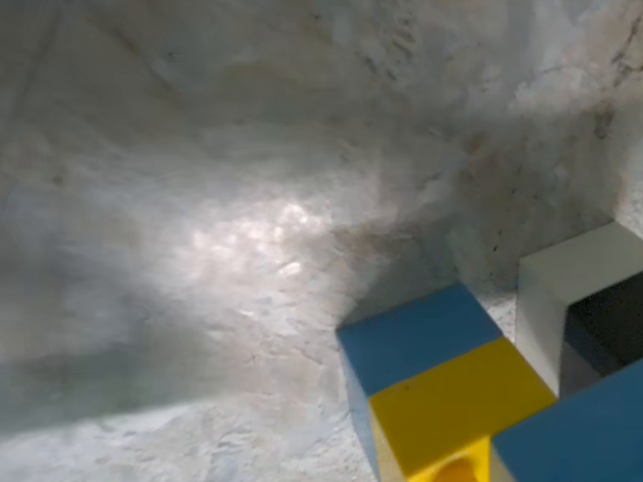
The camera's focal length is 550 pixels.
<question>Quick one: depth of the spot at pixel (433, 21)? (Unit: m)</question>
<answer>0.095 metres</answer>
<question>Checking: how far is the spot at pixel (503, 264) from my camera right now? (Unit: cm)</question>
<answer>12.8 centimetres</answer>
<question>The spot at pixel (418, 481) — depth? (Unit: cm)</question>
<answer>9.5 centimetres</answer>
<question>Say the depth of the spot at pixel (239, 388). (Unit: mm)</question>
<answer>122 millimetres</answer>
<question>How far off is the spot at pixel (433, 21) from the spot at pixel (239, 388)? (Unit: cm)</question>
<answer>7.9 centimetres</answer>
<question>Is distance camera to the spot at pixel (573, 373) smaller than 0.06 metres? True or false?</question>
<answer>false</answer>
